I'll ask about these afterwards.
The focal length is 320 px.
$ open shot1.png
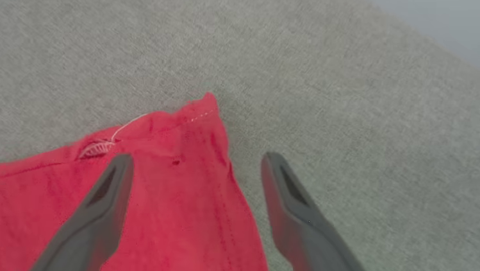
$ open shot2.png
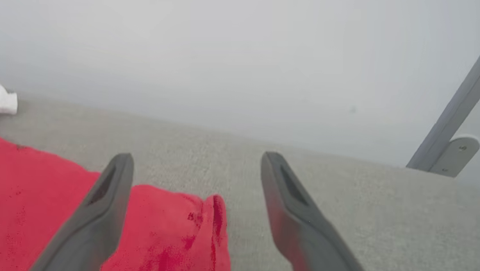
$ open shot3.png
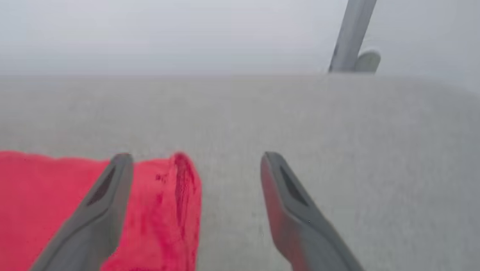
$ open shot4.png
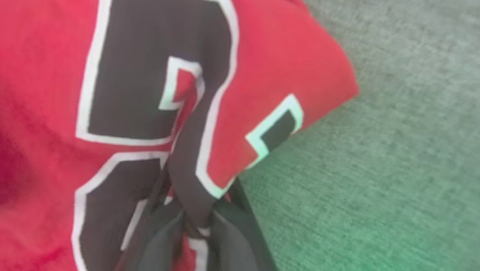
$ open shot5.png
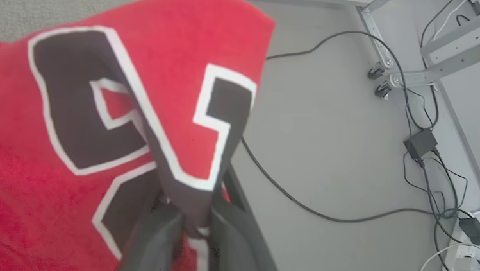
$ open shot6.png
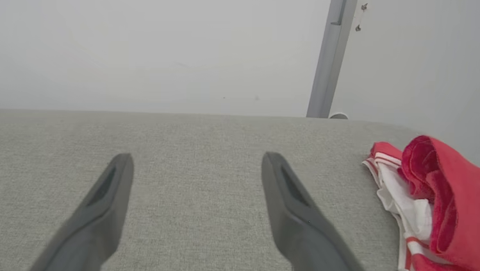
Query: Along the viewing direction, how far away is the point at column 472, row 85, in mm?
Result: 724 mm, roughly.
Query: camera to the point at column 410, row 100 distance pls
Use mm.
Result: About 721 mm.
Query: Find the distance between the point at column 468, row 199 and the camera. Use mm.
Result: The camera is 268 mm from the point at column 468, row 199.
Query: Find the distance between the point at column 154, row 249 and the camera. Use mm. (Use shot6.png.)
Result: 239 mm from the camera.
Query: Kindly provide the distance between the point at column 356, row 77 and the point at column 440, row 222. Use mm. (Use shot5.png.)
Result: About 356 mm.
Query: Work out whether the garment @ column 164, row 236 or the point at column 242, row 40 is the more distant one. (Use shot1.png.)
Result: The point at column 242, row 40 is the more distant one.
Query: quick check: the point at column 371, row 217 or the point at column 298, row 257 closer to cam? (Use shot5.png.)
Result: The point at column 298, row 257 is the nearer one.
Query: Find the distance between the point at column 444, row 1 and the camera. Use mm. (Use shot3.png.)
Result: Looks like 559 mm.
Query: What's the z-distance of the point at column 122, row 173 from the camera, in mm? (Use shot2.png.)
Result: 93 mm from the camera.
